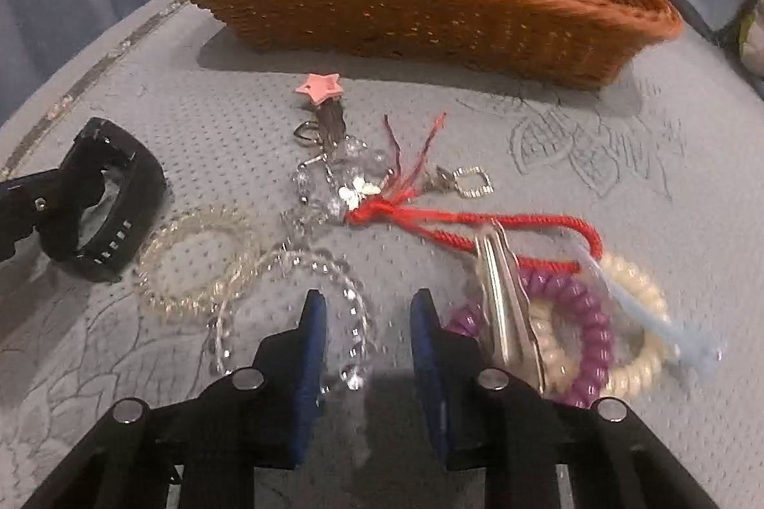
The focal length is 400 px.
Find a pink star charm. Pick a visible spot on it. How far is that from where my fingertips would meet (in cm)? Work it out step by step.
Where the fingertips would meet: at (374, 318), depth ≈ 12.9 cm
Pink star charm: at (319, 87), depth ≈ 18.8 cm
Forward = object depth - fingertip depth = 18.8 - 12.9 = 5.9 cm
Right of the fingertips ≈ -2.6 cm
Down from the fingertips ≈ -9.6 cm
Distance = sqrt(forward^2 + right^2 + down^2) = sqrt(5.9^2 + (-2.6)^2 + (-9.6)^2) = 11.6 cm
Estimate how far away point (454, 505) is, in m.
0.09
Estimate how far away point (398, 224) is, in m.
0.15
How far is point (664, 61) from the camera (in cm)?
23.8
